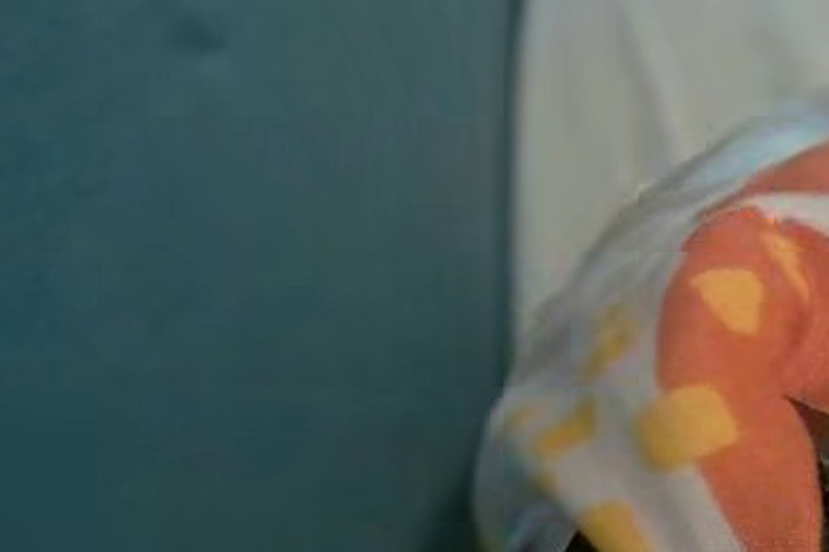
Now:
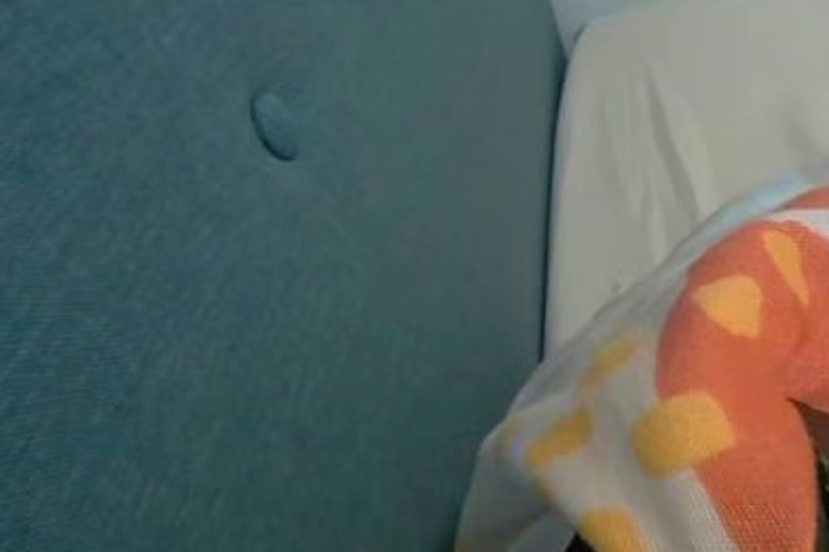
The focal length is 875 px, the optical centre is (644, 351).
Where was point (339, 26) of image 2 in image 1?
out of view
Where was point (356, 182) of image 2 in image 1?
[281, 71]
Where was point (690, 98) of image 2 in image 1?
[654, 6]
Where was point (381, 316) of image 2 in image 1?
[315, 212]
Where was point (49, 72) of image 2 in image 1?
out of view
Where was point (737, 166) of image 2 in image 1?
[702, 73]
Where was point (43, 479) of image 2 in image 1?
out of view
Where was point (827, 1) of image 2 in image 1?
out of view
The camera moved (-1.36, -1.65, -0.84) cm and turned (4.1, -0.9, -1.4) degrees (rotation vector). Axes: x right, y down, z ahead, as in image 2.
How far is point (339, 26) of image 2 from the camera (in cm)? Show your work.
In image 1: out of view, so can't triangulate
Depth ≈ 32.3 cm
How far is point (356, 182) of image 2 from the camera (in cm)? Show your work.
In image 1: (281, 71)
Lens distortion: small
With the camera's turn undone = (281, 71) rotated by (-4.1, 0.9, 1.4) degrees = (310, 132)
Parallax in y = 132 − 182 = -50 px
Pixels from centre = 132 − 351 = -219 px
Depth = (focal length × move down − pixels from centre × move ahead) / parallax = (875 × (-1.65) − (-219) × (-0.84)) / (-50) = (-1443.75 − 183.96) / (-50) = -1627.71 / (-50) = 32.6 cm
